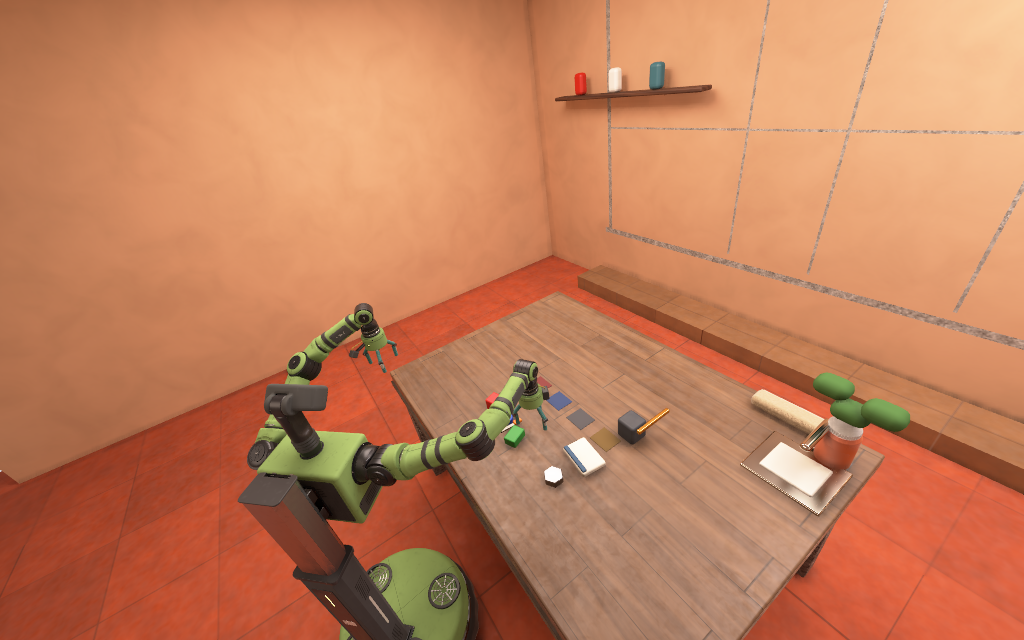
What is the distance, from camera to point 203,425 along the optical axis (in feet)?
10.424

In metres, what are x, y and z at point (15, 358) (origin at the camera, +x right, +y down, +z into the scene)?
(-3.402, 0.264, 2.659)

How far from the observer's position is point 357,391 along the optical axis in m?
3.251

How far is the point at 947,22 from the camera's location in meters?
1.705

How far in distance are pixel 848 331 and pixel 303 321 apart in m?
4.271

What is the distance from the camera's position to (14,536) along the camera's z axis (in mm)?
2522

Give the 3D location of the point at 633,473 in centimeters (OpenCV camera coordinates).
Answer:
(42.7, 53.9, 136.4)

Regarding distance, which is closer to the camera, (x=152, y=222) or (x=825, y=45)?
(x=825, y=45)

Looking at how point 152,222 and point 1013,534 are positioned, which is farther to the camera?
point 152,222

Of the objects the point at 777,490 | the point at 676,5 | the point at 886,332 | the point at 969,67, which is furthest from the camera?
the point at 676,5

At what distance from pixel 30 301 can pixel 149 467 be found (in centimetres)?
135.6

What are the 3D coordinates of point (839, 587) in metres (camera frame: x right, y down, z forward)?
(1.397, 1.141, 1.656)

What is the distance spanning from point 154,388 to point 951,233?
5.368 m

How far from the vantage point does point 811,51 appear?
6.946 feet

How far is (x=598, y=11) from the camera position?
3.072 m

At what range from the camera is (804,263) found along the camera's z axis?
2.577 metres

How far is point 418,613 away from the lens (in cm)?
159.6

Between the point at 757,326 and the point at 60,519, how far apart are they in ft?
16.608

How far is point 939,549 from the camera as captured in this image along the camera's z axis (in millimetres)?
1717

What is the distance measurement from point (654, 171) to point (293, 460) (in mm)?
3243

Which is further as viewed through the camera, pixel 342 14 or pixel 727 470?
pixel 342 14

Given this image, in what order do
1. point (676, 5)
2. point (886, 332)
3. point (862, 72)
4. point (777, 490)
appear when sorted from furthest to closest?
point (676, 5)
point (886, 332)
point (862, 72)
point (777, 490)

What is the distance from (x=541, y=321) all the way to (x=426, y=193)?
2.217 meters
